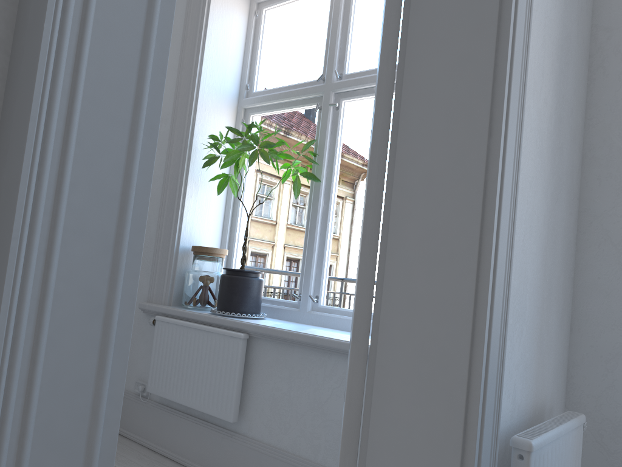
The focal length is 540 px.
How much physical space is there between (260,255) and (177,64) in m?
1.23

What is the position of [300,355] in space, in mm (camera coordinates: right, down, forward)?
(-46, 503, 2306)

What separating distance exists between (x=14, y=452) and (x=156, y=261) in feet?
9.00

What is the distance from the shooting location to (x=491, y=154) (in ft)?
3.43

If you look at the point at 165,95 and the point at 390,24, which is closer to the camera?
the point at 390,24

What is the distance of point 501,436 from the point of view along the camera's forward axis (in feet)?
4.00

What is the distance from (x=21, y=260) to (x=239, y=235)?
282 cm

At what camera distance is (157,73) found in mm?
441

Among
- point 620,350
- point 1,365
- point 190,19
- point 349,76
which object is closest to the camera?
point 1,365

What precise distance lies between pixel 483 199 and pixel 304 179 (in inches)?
70.1

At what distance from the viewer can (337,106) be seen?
9.14 ft

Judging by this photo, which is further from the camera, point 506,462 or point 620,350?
point 620,350

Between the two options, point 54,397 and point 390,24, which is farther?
point 390,24

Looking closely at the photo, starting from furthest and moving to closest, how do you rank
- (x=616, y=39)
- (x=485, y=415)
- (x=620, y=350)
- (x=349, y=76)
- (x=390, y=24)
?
(x=349, y=76)
(x=616, y=39)
(x=620, y=350)
(x=390, y=24)
(x=485, y=415)

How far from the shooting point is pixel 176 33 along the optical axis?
321cm

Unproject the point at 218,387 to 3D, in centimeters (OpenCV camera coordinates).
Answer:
(-43, 69, 249)

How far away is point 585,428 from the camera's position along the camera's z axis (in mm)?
1465

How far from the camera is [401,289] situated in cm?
112

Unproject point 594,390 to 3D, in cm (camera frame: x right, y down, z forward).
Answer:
(84, 45, 160)

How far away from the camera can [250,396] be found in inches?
96.7

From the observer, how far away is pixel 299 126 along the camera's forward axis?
2.98 metres

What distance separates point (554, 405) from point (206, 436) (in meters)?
1.65

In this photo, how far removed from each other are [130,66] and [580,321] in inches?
63.2
